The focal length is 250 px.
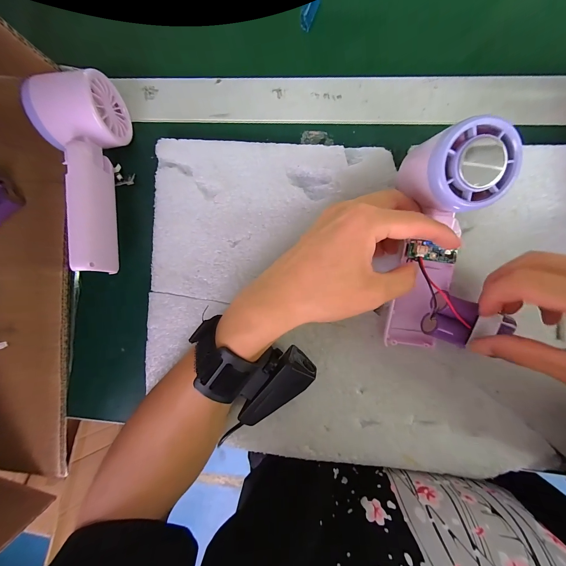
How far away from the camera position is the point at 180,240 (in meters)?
0.233

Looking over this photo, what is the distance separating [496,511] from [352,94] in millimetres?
350

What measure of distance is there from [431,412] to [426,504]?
2.61 inches

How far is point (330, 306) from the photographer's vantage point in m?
0.159

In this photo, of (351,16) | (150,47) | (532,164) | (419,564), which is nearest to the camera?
(419,564)

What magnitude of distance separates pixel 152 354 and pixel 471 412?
11.47 inches

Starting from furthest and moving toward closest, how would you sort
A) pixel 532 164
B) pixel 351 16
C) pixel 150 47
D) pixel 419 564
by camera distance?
1. pixel 351 16
2. pixel 150 47
3. pixel 532 164
4. pixel 419 564

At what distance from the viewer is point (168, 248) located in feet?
0.771

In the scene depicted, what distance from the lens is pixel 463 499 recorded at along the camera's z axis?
0.191 metres

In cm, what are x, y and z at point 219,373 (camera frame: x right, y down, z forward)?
(-4.2, 5.9, 16.5)

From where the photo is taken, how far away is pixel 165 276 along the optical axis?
235 mm

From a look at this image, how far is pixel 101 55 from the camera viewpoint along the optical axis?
1.210ft

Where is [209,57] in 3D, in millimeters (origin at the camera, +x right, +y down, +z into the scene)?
(-142, -435, 483)

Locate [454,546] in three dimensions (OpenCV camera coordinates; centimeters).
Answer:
(11.8, 18.1, 17.2)

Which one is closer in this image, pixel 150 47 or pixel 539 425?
pixel 539 425

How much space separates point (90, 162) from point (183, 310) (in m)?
0.144

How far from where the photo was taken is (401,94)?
8.79 inches

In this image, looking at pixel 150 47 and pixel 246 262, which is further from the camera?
pixel 150 47

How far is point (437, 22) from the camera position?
424 millimetres

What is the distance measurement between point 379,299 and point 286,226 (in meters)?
0.108

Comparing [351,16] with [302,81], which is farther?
[351,16]

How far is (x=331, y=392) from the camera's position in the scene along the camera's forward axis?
0.738ft

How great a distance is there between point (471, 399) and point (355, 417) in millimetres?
100
